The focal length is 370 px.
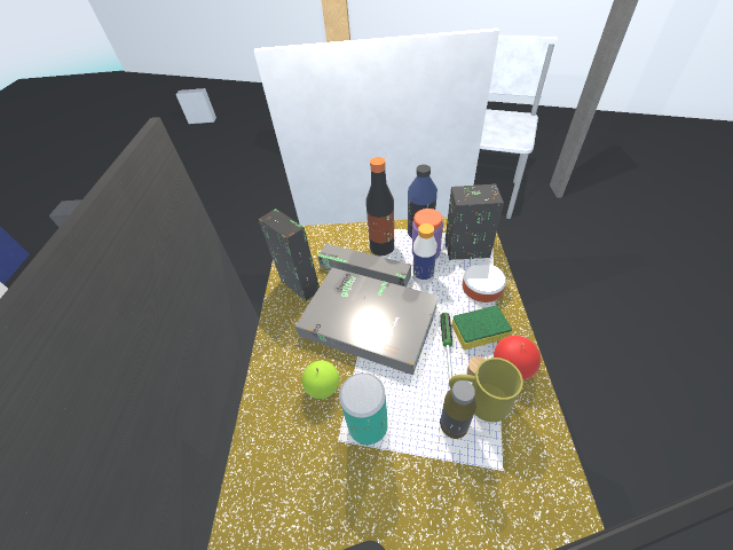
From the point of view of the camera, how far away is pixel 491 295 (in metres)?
0.74

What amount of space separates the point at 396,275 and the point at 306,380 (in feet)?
0.94

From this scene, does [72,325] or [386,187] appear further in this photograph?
[386,187]

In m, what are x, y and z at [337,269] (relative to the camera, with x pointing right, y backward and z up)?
(-0.063, -0.804, 0.011)

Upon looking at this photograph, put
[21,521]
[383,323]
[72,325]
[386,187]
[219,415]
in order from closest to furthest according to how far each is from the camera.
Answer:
[21,521], [72,325], [383,323], [386,187], [219,415]

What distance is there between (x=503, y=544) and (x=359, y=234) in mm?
666

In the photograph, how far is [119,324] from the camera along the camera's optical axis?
619 millimetres

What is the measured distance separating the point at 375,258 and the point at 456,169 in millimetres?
470

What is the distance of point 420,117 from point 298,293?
0.57m

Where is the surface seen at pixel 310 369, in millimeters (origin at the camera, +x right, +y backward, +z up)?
(-94, -626, -159)

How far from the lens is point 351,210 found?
1.21m

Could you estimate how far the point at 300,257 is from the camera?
0.71 m

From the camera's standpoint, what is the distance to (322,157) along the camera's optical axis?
1.07 metres

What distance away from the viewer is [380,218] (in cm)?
79.0

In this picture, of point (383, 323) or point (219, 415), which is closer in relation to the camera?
point (383, 323)

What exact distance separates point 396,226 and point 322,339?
1.231 feet

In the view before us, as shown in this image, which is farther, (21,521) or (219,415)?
(219,415)

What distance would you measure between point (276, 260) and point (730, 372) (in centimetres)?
188.3

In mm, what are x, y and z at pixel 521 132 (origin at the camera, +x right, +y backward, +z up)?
(844, -2018, 775)

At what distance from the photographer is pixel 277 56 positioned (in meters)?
0.88

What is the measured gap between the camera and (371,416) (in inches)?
20.00

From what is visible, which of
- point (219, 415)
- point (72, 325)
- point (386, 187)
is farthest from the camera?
point (219, 415)

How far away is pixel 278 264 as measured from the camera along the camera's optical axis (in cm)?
78.0
